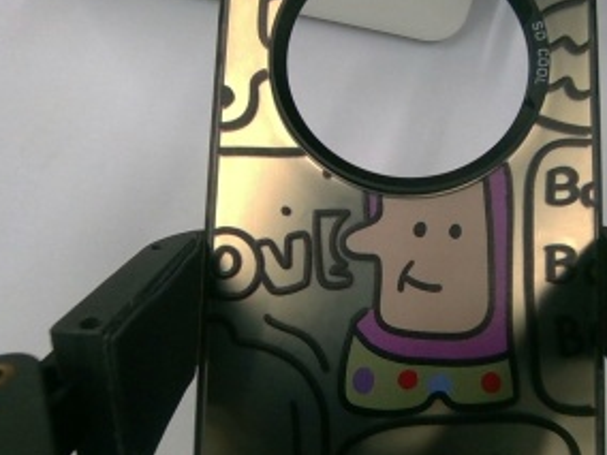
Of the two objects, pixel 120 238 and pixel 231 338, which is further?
pixel 120 238

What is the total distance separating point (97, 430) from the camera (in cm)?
6.2

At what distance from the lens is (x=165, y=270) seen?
78 millimetres

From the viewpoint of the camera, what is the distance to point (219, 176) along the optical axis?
0.09 m

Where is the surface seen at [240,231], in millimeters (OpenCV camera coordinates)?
(-11, 1, 87)

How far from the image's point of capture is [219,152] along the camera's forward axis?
89mm

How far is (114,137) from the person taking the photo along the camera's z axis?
0.24 m

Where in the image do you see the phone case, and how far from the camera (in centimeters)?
(400, 291), 8.2 centimeters

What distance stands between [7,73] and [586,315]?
1.008ft

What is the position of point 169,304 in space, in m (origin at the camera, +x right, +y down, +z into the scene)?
(-0.021, 0.012, 0.076)

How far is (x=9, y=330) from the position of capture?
20.5 cm

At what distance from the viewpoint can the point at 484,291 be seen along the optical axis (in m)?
0.08

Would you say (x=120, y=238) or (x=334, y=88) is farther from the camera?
(x=334, y=88)

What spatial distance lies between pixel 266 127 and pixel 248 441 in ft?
0.19

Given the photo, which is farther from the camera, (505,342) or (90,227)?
(90,227)

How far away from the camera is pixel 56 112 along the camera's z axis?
10.11 inches

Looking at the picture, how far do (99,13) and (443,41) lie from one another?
203 millimetres

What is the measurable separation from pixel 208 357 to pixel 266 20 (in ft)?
0.21
